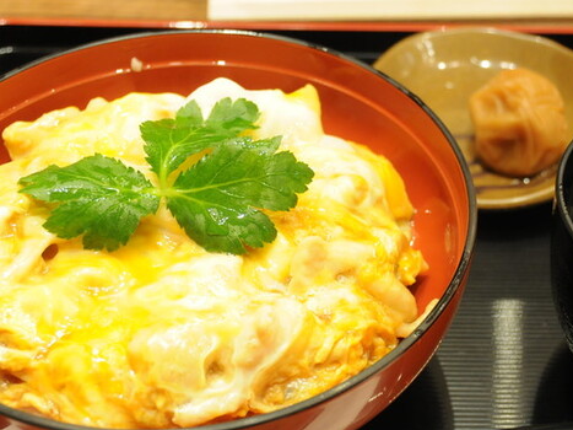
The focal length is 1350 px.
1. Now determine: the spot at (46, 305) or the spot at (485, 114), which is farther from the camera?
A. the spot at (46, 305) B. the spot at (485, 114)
B. the spot at (485, 114)
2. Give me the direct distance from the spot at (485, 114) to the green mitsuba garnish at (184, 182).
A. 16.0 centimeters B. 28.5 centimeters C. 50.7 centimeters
A. 16.0 centimeters
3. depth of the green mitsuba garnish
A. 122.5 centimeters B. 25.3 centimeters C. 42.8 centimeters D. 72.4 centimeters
C. 42.8 centimeters
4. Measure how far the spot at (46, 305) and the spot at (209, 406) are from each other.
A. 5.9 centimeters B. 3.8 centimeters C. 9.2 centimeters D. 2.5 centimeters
A. 5.9 centimeters
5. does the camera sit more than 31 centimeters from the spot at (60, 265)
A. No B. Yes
B. Yes
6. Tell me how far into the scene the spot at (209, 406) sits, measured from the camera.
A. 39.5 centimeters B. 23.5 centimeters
A. 39.5 centimeters
